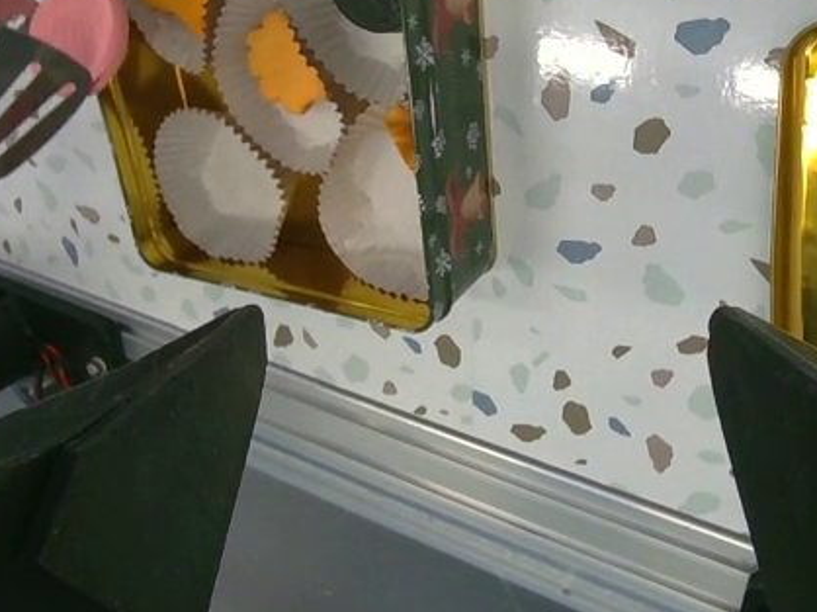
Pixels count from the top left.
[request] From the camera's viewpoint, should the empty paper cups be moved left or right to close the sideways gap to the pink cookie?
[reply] left
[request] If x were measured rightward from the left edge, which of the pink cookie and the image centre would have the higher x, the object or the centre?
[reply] the centre
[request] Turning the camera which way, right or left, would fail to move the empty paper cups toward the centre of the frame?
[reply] right
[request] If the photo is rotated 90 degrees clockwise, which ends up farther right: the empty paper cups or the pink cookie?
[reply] the pink cookie
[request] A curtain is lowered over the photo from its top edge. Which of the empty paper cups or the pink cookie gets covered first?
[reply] the pink cookie
